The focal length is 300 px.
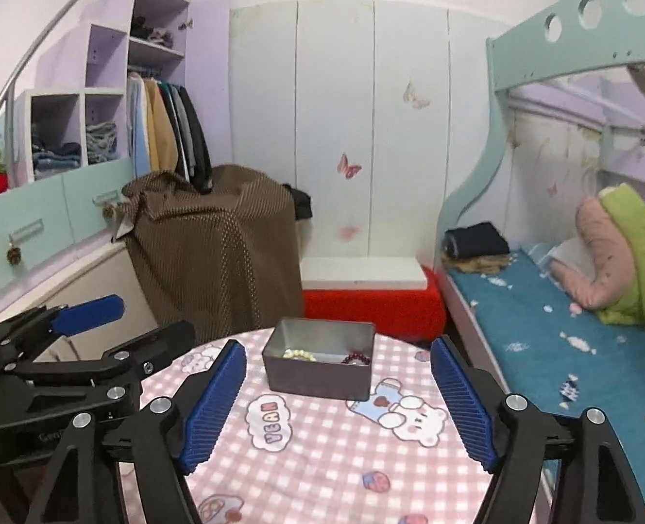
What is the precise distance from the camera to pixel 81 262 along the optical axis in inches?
29.69

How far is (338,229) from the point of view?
1666mm

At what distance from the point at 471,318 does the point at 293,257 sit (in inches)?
30.81

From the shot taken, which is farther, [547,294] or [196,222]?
[547,294]

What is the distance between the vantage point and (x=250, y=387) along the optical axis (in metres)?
0.410

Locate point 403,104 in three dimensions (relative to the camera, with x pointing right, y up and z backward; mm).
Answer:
(412, 820, -1364)

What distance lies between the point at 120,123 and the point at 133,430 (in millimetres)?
1331

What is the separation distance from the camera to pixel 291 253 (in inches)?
49.74

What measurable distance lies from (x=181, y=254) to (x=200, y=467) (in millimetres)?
791

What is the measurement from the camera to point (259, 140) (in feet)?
4.962

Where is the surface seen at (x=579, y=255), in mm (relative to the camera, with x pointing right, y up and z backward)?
(1242, 42, -1061)

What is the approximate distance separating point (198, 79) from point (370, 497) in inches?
70.33

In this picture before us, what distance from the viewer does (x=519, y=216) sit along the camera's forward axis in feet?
4.880

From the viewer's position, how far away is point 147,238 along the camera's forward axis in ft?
3.070

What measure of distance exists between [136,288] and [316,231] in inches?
39.67

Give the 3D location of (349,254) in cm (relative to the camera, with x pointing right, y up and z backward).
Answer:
(15.3, 4.4, -171.2)

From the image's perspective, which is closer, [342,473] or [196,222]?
[342,473]

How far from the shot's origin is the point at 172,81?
1304 mm

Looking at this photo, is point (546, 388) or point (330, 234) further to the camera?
point (330, 234)

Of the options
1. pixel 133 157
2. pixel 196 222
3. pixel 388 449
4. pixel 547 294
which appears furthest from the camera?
pixel 547 294

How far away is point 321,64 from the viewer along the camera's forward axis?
1.325 metres

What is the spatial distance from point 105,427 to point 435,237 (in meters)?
1.719

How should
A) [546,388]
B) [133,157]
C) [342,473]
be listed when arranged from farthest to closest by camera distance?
[133,157], [546,388], [342,473]
